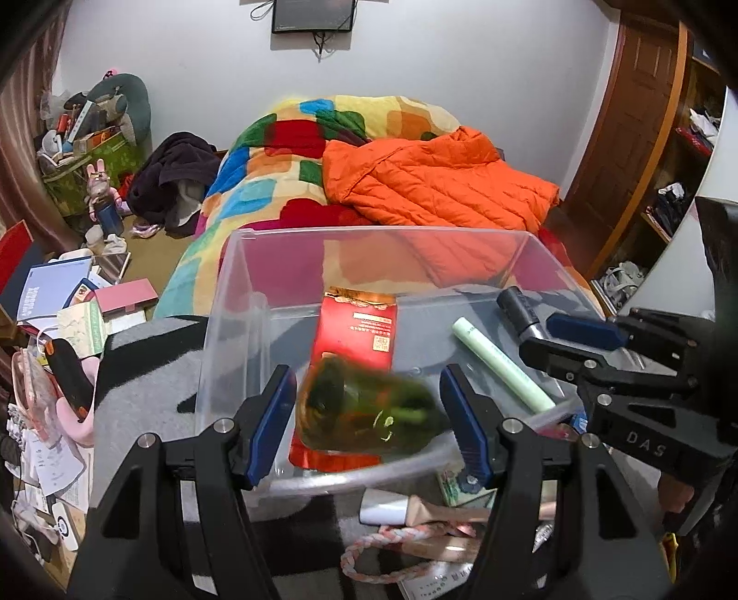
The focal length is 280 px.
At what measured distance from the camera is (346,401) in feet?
0.30

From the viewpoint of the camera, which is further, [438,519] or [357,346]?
[357,346]

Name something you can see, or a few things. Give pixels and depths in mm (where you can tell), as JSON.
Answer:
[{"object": "clear plastic bin", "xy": [240, 296]}, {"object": "colourful quilt", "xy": [277, 153], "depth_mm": 597}, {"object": "pale green tube", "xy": [503, 365], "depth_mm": 193}, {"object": "pink braided cord", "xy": [392, 535]}, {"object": "white tube", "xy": [383, 513], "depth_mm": 114}, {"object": "blurred green bottle", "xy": [365, 411], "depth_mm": 95}]

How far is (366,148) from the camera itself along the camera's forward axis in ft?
1.76

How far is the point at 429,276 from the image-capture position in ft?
0.80

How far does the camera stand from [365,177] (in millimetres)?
490

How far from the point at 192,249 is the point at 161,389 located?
0.36 metres

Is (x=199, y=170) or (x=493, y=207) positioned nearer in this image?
(x=493, y=207)

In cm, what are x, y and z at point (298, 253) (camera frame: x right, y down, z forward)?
(-5.1, -3.3, 20.0)

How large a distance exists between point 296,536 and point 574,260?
202.1 centimetres

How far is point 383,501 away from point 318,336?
0.377 ft

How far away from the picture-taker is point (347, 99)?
688 millimetres

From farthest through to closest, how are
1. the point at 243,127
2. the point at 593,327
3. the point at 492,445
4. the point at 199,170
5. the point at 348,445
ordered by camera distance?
1. the point at 243,127
2. the point at 199,170
3. the point at 593,327
4. the point at 348,445
5. the point at 492,445

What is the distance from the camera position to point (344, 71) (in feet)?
3.81

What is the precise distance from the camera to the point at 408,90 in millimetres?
1295

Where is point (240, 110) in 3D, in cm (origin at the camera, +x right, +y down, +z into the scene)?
(-71.6, -104.0, 120.0)

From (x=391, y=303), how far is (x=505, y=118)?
1.94 m

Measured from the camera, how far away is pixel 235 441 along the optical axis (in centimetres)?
6.8
